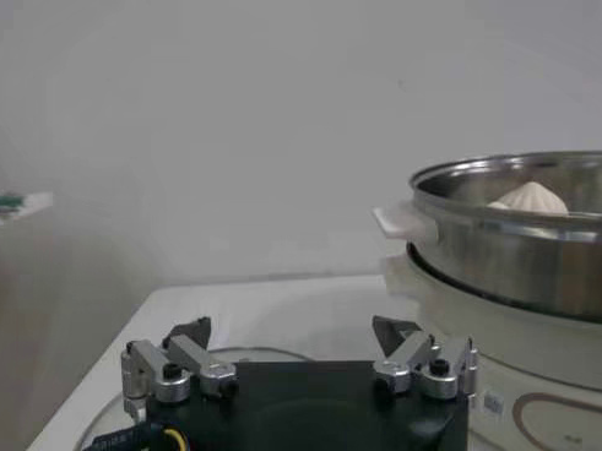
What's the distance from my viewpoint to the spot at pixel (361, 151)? Close to 70.0 centimetres.
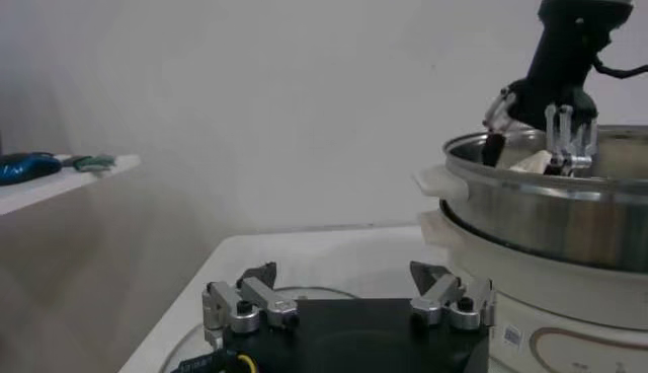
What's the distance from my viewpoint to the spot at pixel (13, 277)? Close to 84.2 centimetres.
